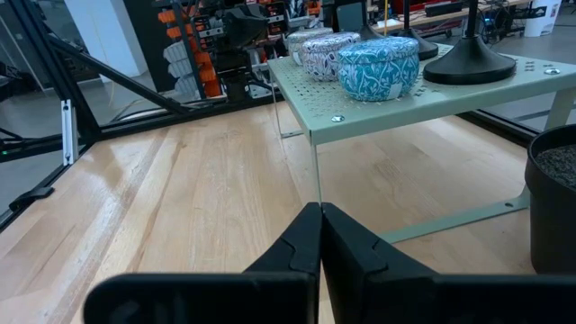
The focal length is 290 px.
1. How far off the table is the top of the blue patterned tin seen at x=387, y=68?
About 17.6cm.
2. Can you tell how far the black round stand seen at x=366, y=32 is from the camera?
About 42.0cm.
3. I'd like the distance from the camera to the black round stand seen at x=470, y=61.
About 22.8cm.
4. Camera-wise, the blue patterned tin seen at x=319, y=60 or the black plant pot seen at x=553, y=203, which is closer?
The black plant pot.
